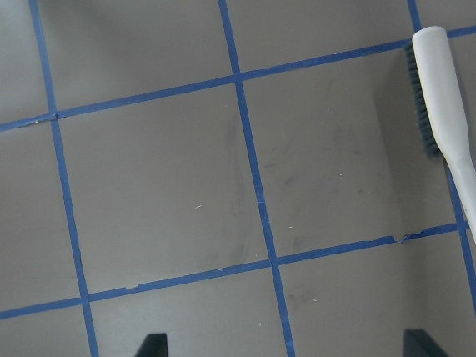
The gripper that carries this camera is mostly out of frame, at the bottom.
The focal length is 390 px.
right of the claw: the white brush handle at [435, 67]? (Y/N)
Y
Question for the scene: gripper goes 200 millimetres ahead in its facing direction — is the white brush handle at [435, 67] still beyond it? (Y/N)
Y
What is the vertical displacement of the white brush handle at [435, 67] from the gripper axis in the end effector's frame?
up by 179 millimetres
